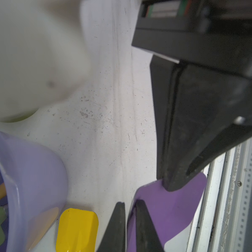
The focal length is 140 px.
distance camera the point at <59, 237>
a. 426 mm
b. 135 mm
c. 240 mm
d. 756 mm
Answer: c
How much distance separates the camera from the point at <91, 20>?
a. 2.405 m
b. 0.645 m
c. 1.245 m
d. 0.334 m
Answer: d
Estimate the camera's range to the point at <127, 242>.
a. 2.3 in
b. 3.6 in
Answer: a
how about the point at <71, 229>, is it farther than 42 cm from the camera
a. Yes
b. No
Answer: b
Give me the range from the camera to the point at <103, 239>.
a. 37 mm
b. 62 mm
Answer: b
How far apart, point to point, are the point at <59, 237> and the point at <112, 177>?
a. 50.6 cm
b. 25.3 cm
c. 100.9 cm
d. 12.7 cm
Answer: d
